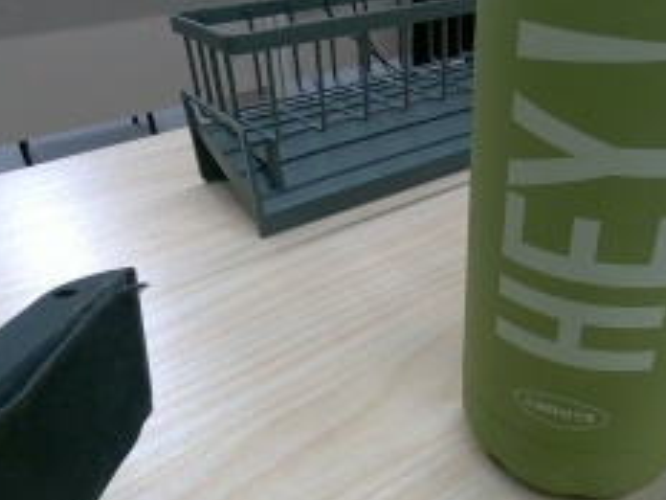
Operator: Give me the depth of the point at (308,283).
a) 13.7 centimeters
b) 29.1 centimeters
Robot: b
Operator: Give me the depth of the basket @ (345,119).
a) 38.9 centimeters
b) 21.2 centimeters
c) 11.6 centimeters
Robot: a
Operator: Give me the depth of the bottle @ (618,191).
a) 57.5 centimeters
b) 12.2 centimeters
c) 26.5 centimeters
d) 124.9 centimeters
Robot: b
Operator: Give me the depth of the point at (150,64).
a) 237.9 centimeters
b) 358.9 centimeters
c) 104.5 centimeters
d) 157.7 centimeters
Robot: d
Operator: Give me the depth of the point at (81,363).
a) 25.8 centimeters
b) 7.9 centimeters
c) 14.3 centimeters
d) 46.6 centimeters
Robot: b
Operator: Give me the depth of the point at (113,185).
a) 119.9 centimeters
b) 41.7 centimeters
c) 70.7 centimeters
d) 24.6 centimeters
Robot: b
